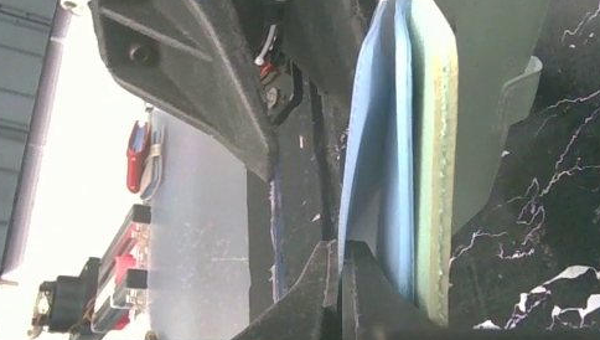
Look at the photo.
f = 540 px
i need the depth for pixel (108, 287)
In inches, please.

38.2 in

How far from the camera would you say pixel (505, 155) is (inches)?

9.7 in

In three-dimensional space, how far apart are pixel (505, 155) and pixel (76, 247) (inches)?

86.1 in

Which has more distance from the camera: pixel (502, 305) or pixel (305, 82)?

pixel (305, 82)

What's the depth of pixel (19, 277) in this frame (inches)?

83.3 in

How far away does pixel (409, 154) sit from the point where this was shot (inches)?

4.0 in

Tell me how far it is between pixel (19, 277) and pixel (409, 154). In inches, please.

91.3 in

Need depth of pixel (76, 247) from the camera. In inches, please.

86.0 in

